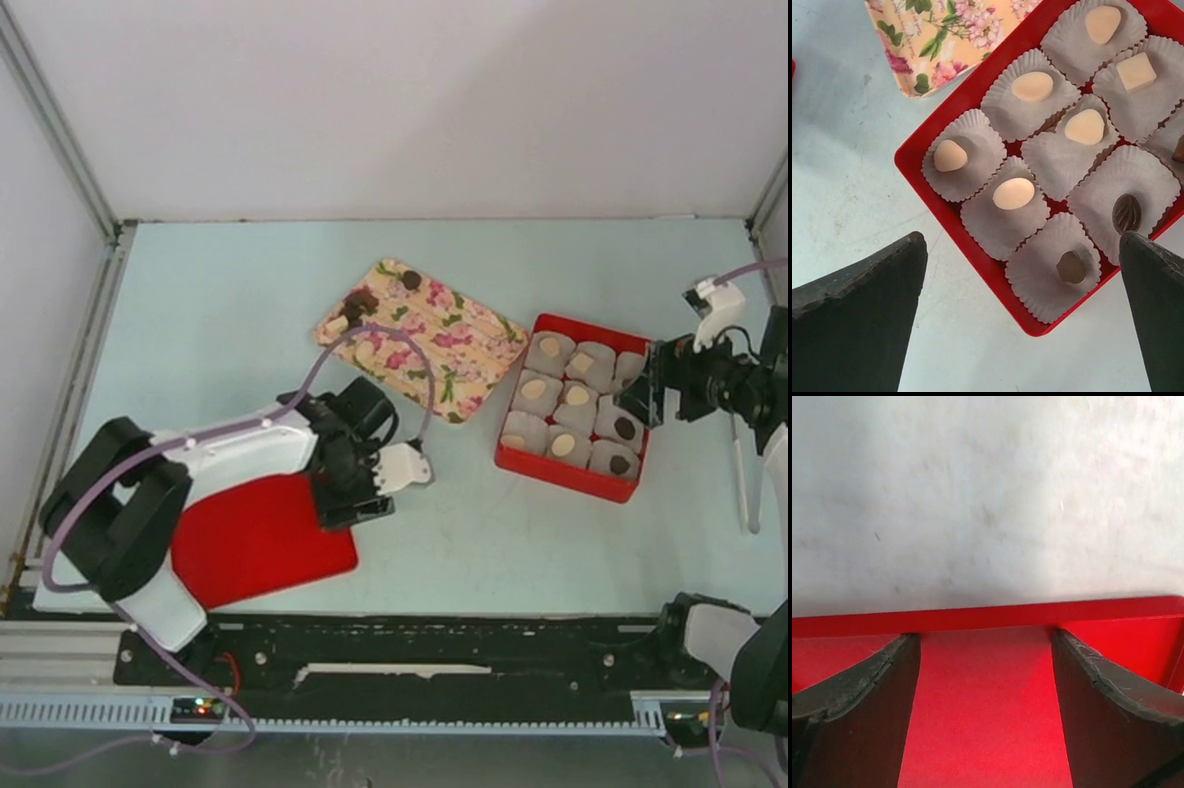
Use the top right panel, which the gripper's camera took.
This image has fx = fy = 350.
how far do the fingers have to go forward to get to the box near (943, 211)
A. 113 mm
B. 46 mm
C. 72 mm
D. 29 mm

A

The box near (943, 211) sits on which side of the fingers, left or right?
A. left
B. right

A

